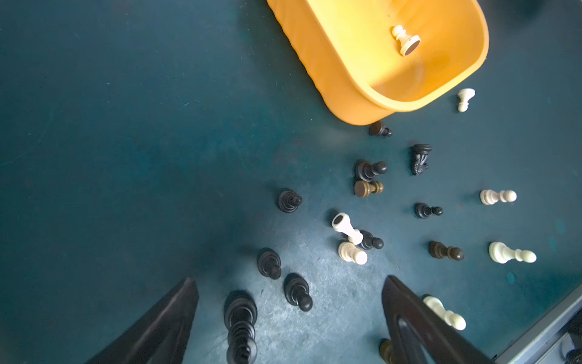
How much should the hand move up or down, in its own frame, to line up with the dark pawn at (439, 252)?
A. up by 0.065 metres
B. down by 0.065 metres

B.

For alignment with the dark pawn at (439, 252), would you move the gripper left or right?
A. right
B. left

A.

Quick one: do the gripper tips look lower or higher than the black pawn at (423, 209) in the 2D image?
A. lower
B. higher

A.

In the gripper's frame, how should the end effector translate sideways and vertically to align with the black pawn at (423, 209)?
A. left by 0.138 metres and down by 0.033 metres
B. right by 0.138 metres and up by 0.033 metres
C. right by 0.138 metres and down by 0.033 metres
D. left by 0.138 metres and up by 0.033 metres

C.

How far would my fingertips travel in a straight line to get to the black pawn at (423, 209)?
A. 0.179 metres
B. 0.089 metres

A.

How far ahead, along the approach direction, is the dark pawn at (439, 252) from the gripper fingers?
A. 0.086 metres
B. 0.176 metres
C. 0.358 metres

A.

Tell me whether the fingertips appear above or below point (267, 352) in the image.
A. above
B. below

A.

